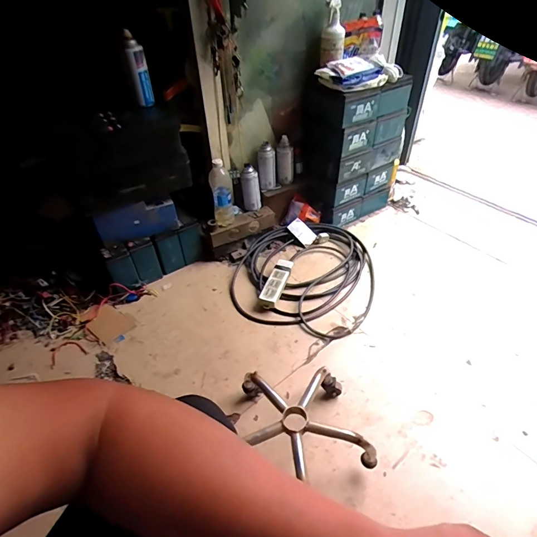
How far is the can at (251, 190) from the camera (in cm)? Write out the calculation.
Endpoints: (247, 163), (254, 211)
Real size: about 16.5 cm
Size in the image = sqrt((254 - 247)^2 + (211 - 163)^2) = 49 px
Focal length: about 360 px
Distance = focal length * real size / size in the image = 360 * 16.5 / 49 = 121.2 cm
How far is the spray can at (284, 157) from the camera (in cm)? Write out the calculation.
Endpoints: (284, 134), (285, 185)
Real size: about 17.9 cm
Size in the image = sqrt((285 - 284)^2 + (185 - 134)^2) = 51 px
Distance = focal length * real size / size in the image = 360 * 17.9 / 51 = 126.4 cm
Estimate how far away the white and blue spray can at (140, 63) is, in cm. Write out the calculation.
Endpoints: (128, 29), (148, 107)
Real size: about 21.9 cm
Size in the image = sqrt((148 - 128)^2 + (107 - 29)^2) = 81 px
Distance = focal length * real size / size in the image = 360 * 21.9 / 81 = 97.3 cm
